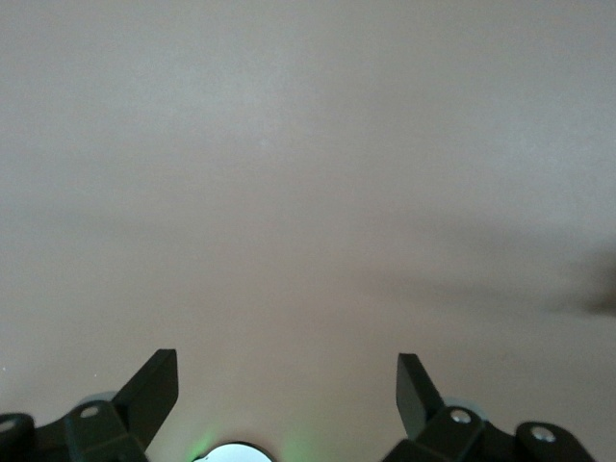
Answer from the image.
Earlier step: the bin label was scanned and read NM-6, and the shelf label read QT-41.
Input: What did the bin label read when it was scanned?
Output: It read NM-6.
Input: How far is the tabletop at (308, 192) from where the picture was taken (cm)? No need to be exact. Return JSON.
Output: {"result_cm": 54}
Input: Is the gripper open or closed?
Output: The gripper is open, with a wide gap between its two fingers.
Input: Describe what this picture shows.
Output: Two black gripper fingers reach in from the bottom of the view over a plain, pale greyish surface, with a bright white rounded shape and a faint green glow between them at the bottom edge and a dark blurry shadow at the right.
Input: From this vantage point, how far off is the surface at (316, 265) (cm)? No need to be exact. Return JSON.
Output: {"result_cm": 56}
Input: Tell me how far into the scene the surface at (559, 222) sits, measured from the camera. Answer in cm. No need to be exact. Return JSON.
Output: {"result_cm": 51}
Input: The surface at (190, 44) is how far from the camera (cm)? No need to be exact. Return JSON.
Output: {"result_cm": 51}
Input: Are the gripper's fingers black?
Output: Yes, both fingers are black.
